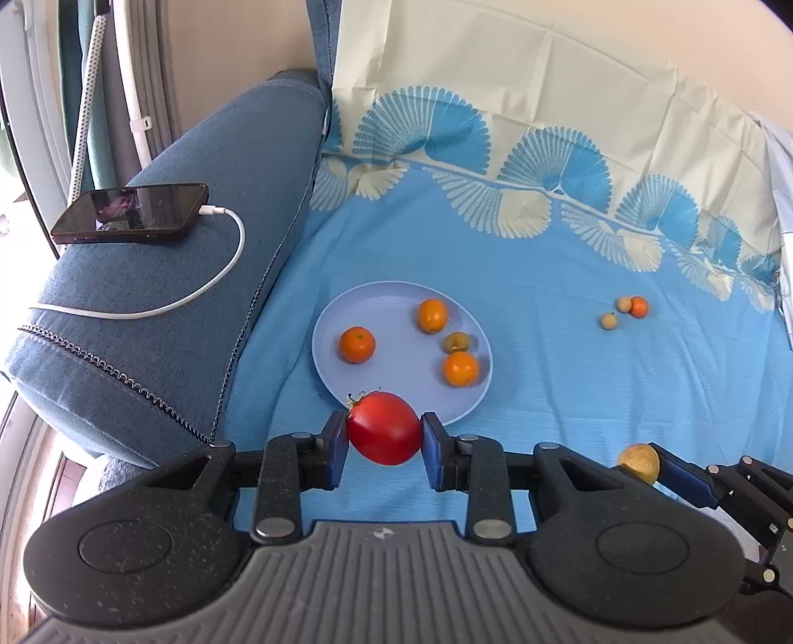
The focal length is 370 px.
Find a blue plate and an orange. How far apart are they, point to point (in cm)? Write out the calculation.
Blue plate: at (406, 365), depth: about 38.3 cm
Orange: at (356, 343), depth: about 36.2 cm
Difference in the image plane: about 5.5 cm
Depth difference = 38.3 - 36.2 = 2.1 cm
Straight-line distance = sqrt(difference in the image plane^2 + depth difference^2) = sqrt(5.5^2 + 2.1^2) = 5.9 cm
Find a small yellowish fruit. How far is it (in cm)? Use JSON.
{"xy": [640, 457], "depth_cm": 14.3}
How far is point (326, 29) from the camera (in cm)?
50.0
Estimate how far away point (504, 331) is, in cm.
44.1
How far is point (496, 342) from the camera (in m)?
0.429
